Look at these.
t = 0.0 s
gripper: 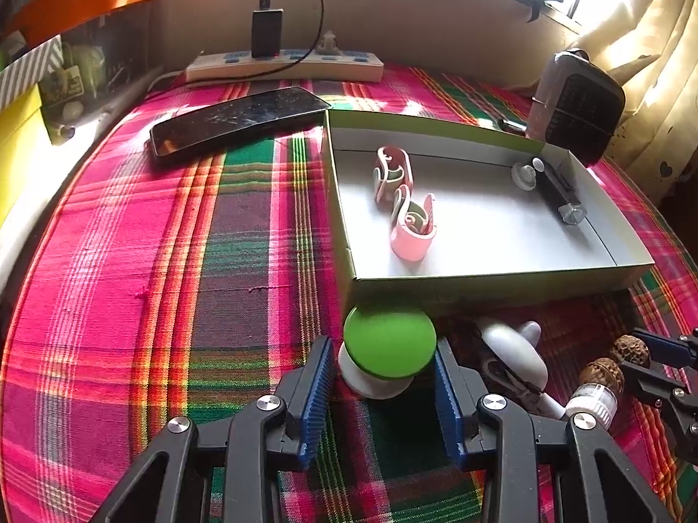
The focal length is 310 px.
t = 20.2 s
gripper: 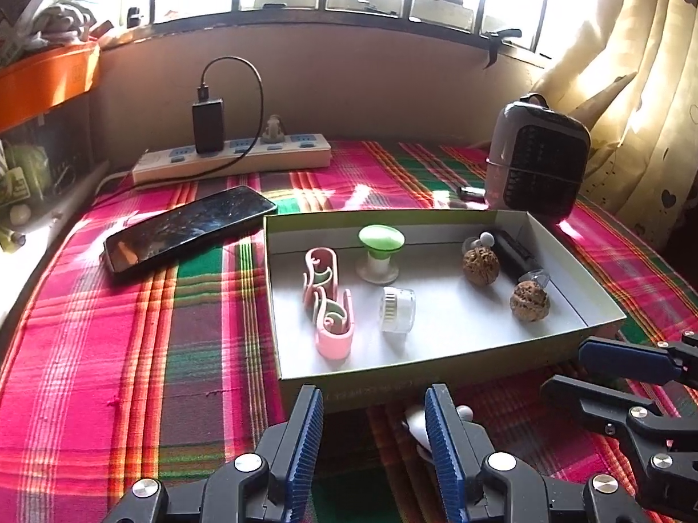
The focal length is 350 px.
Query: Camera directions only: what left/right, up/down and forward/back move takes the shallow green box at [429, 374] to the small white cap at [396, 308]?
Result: Left: 0.014 meters, then up: 0.032 meters, then forward: 0.032 meters.
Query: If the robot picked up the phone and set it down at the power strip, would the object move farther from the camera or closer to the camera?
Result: Farther.
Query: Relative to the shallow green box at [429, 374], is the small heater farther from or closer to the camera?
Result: Farther.
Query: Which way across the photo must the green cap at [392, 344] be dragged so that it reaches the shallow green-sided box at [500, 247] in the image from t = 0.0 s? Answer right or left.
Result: Right.
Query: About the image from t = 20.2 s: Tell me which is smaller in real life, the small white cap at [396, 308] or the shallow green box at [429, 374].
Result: The small white cap.
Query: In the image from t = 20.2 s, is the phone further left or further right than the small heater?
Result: Left.
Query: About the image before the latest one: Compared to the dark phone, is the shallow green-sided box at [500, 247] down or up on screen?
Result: Down.
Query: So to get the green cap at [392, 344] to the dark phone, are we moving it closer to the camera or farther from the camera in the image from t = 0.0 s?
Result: Farther.
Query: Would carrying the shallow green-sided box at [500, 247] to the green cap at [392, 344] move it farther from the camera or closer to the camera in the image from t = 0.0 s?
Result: Closer.
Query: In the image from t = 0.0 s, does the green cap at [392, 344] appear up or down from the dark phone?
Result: Down.
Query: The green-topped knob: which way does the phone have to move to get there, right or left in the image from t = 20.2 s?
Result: Right.
